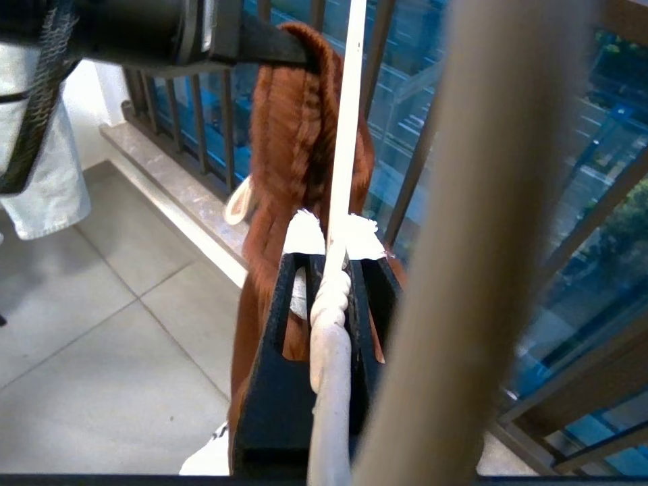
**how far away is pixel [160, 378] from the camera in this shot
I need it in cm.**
127.5 cm

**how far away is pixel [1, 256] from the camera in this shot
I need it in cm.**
149.0 cm

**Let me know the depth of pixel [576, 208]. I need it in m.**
0.619 m

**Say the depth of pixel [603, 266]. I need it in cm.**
64.1 cm

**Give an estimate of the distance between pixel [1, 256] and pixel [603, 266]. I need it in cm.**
178.8 cm

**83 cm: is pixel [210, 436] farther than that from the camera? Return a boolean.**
true

